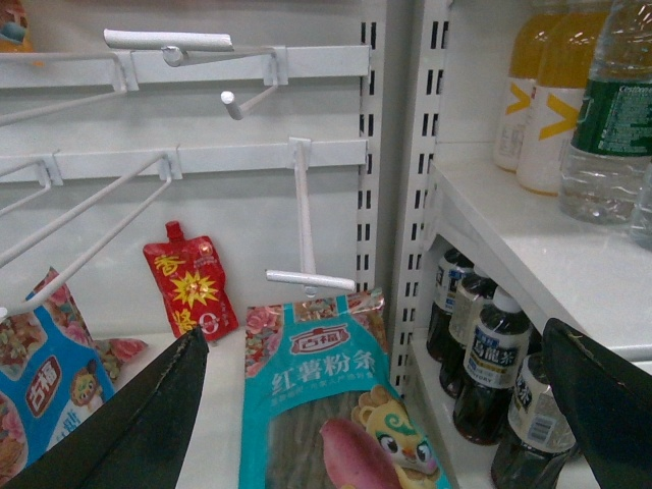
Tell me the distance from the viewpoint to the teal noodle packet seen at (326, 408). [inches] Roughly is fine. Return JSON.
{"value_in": 17}
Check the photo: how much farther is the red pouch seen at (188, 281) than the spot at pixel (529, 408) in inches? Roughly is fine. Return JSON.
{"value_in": 7}
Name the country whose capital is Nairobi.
Kenya
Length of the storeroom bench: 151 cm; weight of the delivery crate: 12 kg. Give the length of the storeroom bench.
The storeroom bench is 151 cm long.
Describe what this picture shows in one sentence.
A gripper's dark jaws are in front of white store shelving with hanging hooks, colorful food packages and several bottled drinks.
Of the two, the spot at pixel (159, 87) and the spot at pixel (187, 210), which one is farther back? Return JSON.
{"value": "spot at pixel (187, 210)"}
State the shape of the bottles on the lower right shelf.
Roughly cylindrical with narrower necks
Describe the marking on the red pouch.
The red pouch has a yellow starburst design printed on it.
